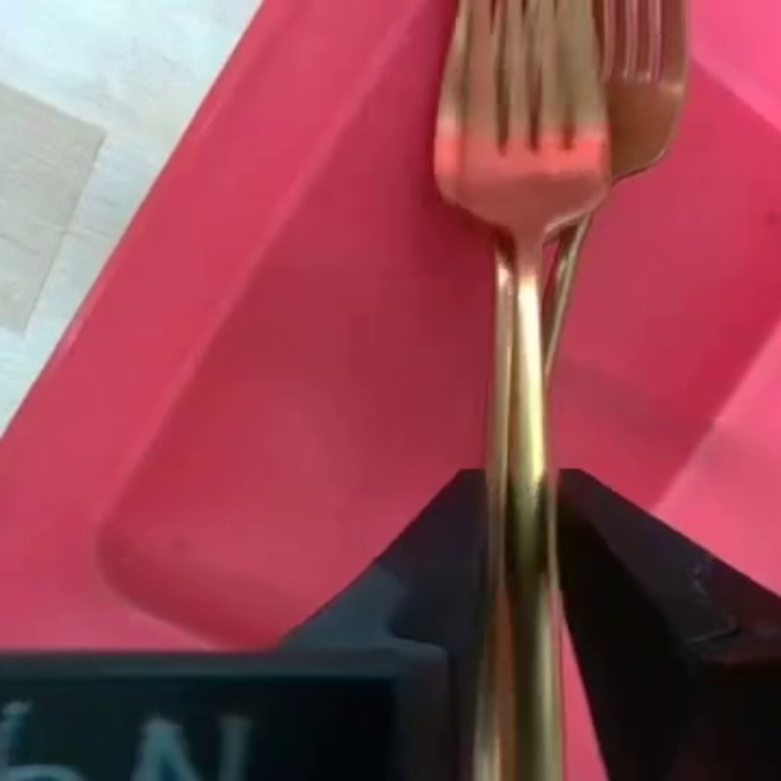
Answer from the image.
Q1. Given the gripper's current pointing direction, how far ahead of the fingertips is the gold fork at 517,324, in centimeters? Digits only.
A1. 2

